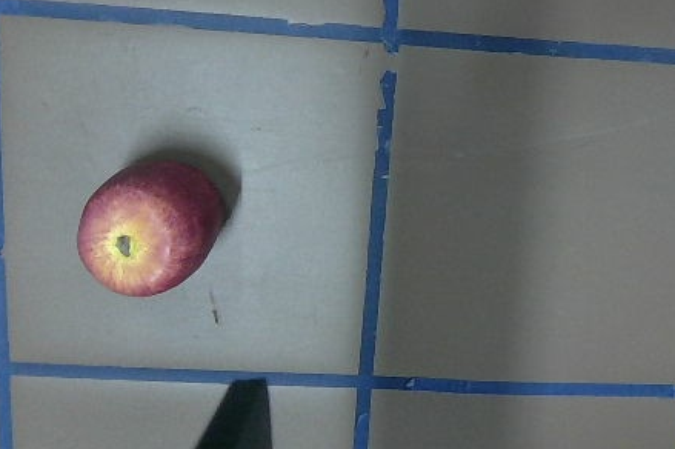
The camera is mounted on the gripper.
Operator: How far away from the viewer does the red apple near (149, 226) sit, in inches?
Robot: 15.5 inches.
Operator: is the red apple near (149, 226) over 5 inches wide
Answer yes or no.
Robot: No.
